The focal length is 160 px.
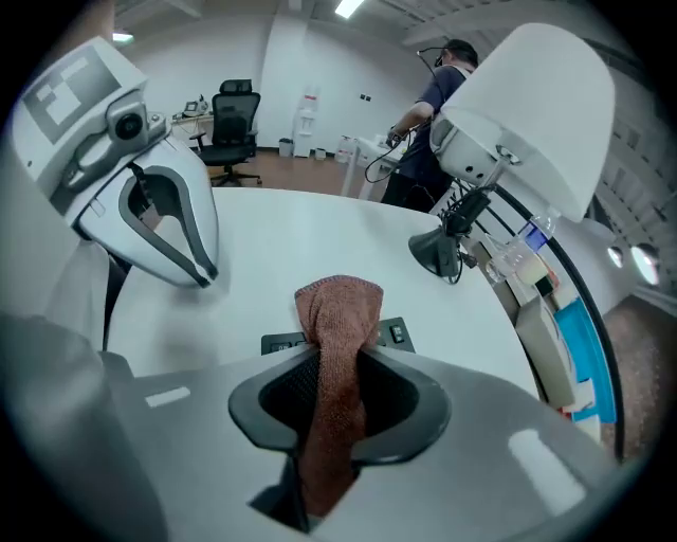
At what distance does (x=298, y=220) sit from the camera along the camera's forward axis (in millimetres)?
232

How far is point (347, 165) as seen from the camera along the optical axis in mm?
2911

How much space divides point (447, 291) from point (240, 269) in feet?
0.936

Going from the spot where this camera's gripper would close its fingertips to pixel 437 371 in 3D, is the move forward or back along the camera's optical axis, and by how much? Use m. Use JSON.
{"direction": "back", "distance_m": 0.049}

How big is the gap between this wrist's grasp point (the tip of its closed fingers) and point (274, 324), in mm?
58

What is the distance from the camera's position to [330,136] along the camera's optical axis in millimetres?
2510

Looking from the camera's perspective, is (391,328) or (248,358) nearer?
(248,358)

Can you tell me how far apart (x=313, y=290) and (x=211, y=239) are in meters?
0.086

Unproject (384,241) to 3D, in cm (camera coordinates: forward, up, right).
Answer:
(25.2, 4.4, 7.6)

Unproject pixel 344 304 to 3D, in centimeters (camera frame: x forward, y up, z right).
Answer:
(11.6, -2.6, 0.5)

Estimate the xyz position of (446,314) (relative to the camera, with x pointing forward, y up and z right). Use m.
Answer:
(0.189, -0.063, 0.148)

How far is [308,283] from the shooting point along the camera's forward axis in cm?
17.0

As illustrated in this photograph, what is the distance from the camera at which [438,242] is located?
217 mm

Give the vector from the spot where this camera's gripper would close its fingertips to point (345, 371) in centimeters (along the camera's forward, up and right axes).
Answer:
(-1.4, -1.3, 1.2)

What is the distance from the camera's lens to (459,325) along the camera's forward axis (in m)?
0.182

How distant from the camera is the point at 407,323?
0.550 ft

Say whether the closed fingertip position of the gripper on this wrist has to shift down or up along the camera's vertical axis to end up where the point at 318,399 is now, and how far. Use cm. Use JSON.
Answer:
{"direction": "down", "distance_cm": 3.0}

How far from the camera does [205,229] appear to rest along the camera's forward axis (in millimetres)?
91

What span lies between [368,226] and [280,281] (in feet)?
0.587

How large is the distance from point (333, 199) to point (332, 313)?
0.824ft

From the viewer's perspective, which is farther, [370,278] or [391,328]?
[370,278]

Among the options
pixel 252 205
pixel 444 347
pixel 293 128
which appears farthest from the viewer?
pixel 293 128

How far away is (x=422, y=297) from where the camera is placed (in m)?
0.197

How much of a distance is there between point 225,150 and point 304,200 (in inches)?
73.22

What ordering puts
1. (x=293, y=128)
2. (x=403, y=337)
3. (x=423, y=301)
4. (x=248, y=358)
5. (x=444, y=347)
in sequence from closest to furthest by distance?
1. (x=248, y=358)
2. (x=403, y=337)
3. (x=444, y=347)
4. (x=423, y=301)
5. (x=293, y=128)

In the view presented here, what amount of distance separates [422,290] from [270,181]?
2.232 meters
